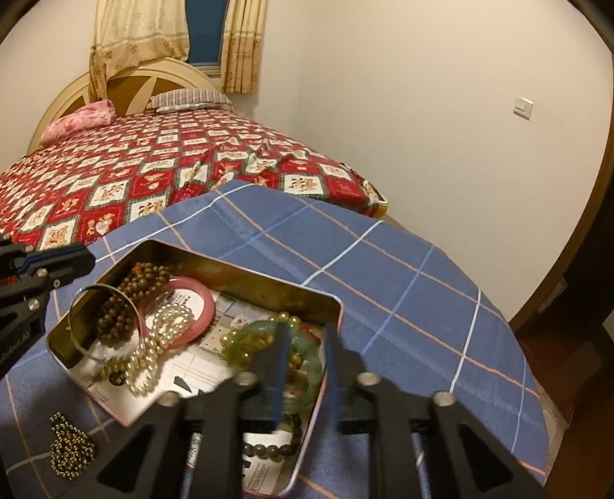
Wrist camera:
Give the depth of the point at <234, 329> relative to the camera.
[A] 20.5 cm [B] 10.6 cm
[A]
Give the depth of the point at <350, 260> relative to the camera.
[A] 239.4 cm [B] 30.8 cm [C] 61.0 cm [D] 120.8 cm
[B]
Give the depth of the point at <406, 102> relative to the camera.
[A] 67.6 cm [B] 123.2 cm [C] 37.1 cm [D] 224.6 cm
[B]
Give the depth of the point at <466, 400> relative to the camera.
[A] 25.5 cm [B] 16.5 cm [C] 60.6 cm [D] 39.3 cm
[B]
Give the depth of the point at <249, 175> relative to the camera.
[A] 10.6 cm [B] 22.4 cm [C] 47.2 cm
[C]
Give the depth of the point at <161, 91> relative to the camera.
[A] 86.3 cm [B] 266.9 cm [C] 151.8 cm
[C]
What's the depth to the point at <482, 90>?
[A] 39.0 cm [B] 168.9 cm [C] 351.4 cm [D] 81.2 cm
[D]
